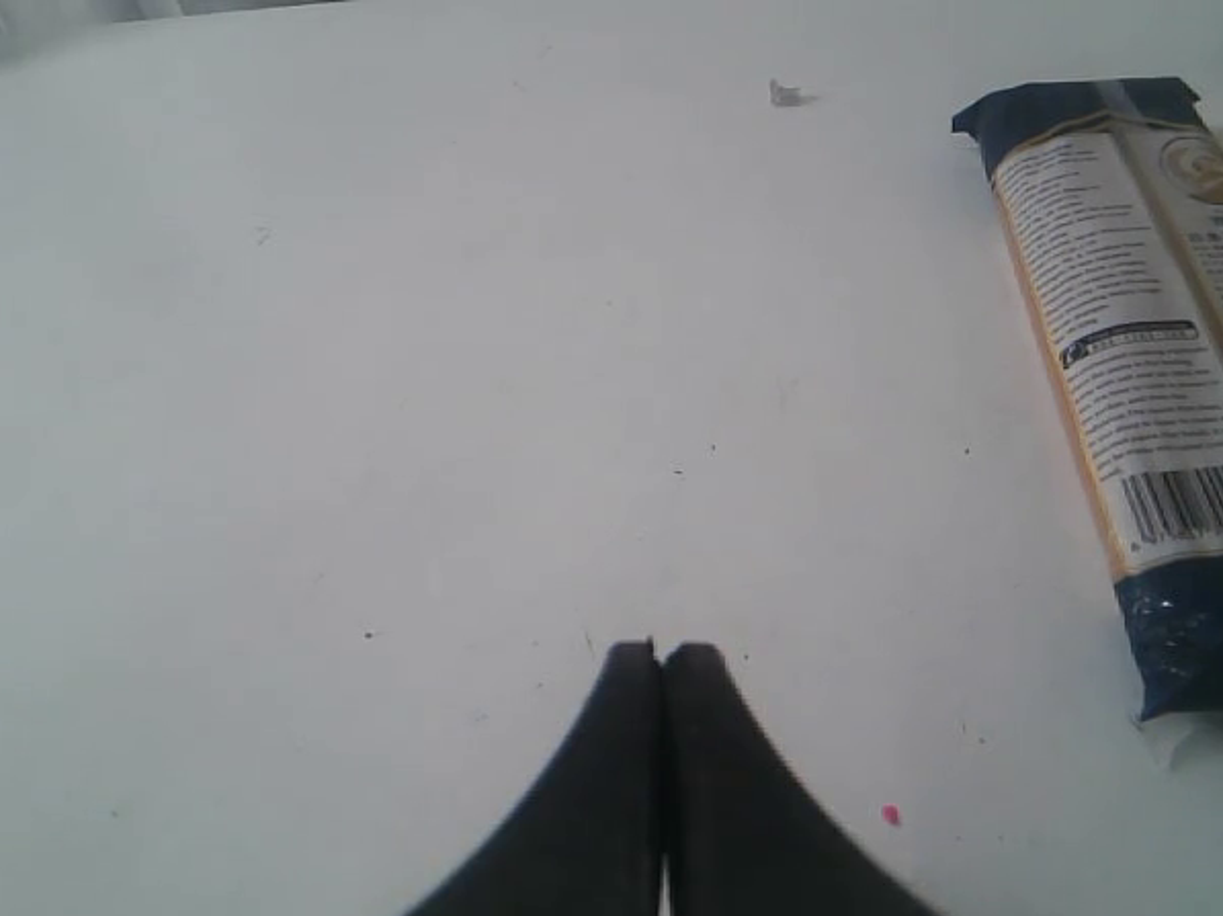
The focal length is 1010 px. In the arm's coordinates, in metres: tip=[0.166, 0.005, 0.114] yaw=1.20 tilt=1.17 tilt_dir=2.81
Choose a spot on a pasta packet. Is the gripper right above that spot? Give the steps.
Pasta packet: at (1164, 347)
Spot straight below the gripper: below the picture
Offset right in the picture ≈ 0.152 m
Offset up in the picture ≈ 0.190 m
Picture right, in the arm's axes = (cos(yaw), sin(yaw)) = (cos(1.20), sin(1.20)) = (0.362, 0.932)
Picture up, in the arm's axes = (-sin(yaw), cos(yaw)) = (-0.932, 0.362)
Move = offset right · picture right + offset up · picture up = 0.152 · (0.362, 0.932) + 0.190 · (-0.932, 0.362) = (-0.122, 0.210) m
Target = tip + move = (0.166, 0.005) + (-0.122, 0.210) = (0.044, 0.215) m
Distance to move = √((-0.122)² + 0.210²) = 0.243 m
Lined up (within 0.02 m)? 0.243 ≥ 0.02, so no
